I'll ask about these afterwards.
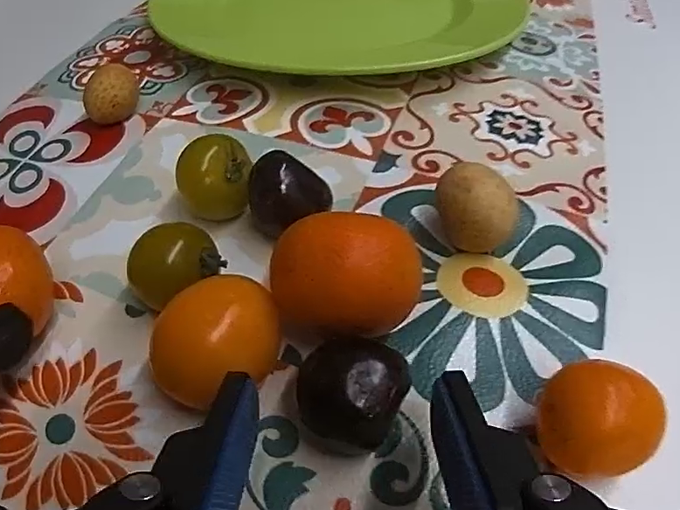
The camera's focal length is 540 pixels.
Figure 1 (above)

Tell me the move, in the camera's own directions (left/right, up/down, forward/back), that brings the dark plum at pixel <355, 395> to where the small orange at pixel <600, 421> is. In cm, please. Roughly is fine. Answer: right by 6 centimeters, down by 1 centimeter, back by 1 centimeter
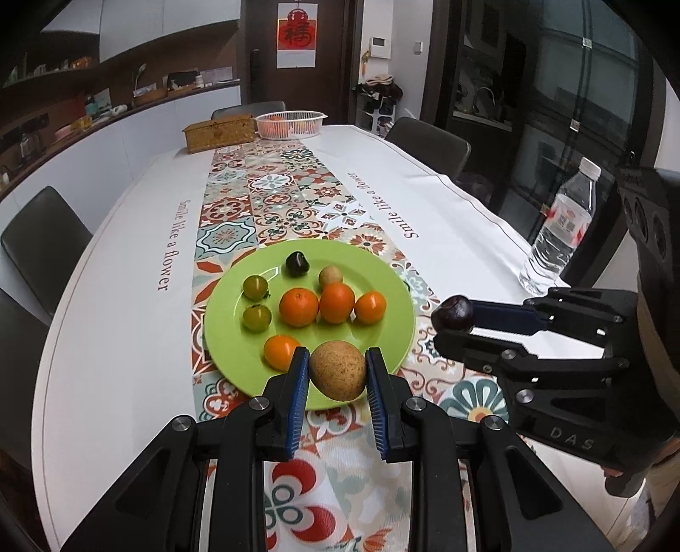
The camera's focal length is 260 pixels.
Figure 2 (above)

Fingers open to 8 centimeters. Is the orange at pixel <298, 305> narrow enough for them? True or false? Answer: true
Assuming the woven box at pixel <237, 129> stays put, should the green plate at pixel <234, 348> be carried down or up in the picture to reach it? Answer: up
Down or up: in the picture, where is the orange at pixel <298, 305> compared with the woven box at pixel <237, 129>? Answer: down
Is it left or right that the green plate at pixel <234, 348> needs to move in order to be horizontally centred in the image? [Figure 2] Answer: right
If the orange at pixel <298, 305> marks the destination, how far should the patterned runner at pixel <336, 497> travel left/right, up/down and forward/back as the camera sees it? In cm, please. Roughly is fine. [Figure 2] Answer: left by 4 centimeters, up by 15 centimeters, forward by 9 centimeters
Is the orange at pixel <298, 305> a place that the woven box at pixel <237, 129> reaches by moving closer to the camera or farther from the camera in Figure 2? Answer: closer
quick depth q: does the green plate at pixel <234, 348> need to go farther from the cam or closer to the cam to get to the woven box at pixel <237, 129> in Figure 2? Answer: farther
